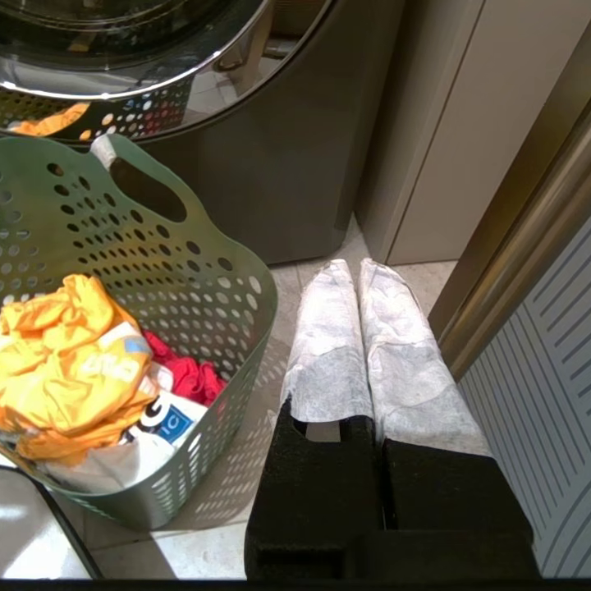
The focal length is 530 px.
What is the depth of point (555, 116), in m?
0.28
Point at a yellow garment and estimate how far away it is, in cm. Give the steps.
Location: (56, 378)
Edges: (24, 302), (103, 446)
Size in the image = √((103 − 24)² + (446 − 302)²) = 164 px
Physical size ≈ 21.1 cm
Depth = focal length × physical size ÷ size in the image = 530 × 21.1 ÷ 164 = 68.2 cm
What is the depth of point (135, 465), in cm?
63.0
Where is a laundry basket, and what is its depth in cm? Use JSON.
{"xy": [19, 218], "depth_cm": 64.2}
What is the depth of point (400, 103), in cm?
71.1
